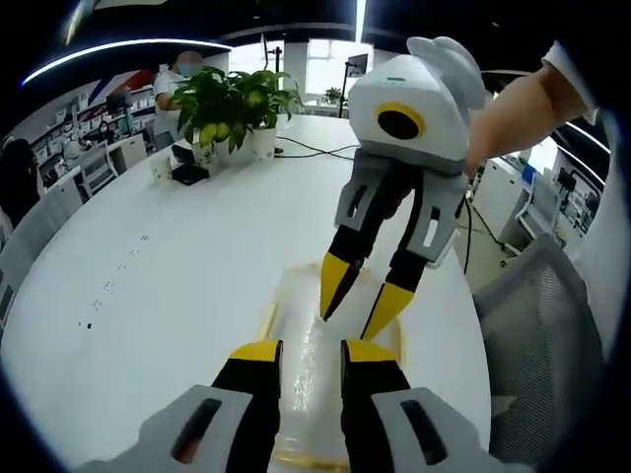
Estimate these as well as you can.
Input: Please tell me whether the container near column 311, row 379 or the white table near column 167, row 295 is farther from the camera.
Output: the white table
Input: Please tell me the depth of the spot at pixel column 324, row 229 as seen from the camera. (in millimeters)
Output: 363 mm
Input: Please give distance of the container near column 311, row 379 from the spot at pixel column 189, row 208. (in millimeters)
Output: 404 mm
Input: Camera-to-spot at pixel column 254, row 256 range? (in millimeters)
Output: 304 mm
